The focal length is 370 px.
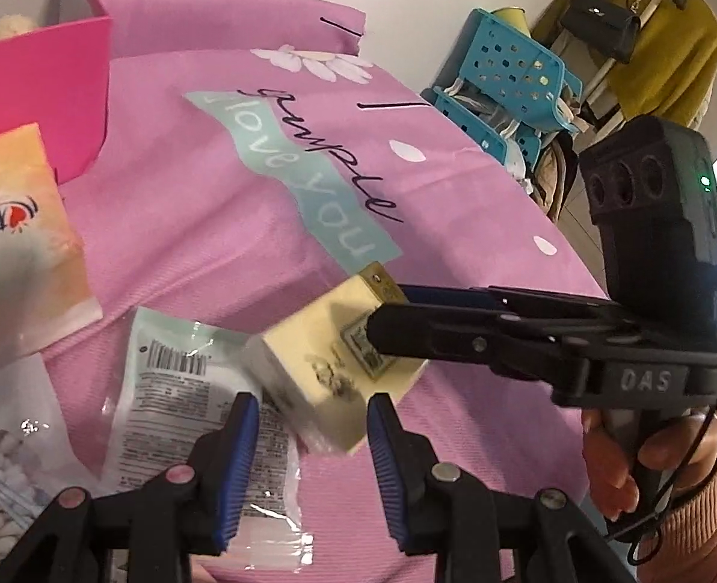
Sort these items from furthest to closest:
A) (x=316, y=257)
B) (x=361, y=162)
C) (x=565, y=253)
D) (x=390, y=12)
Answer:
1. (x=390, y=12)
2. (x=565, y=253)
3. (x=361, y=162)
4. (x=316, y=257)

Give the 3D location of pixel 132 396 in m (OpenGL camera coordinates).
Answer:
(-0.079, -0.037, -0.109)

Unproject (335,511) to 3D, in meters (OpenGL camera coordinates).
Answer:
(-0.007, -0.086, -0.127)

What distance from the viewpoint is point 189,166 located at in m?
0.18

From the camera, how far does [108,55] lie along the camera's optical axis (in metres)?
0.11

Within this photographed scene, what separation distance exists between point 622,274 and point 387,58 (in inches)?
22.83

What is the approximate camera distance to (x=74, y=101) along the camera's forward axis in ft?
0.37

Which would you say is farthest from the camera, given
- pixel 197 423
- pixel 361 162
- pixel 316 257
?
pixel 361 162

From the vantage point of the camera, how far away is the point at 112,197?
0.507 feet

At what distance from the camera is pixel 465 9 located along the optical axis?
55.0cm

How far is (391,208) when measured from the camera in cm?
24.5

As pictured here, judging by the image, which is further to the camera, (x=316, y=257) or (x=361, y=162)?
(x=361, y=162)

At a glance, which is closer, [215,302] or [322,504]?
[322,504]

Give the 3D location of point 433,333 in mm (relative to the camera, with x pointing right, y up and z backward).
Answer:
(25, -14, -121)

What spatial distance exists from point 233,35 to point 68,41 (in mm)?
292

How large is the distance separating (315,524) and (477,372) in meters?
0.12

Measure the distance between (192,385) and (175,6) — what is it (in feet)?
1.14

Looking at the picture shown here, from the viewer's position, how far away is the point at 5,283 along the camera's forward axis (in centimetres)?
6.9

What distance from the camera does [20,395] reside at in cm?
8.2

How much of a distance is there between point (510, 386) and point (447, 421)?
0.06m

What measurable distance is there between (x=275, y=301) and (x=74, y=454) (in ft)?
0.36

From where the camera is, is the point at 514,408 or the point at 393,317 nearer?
the point at 393,317

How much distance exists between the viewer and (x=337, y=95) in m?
0.30
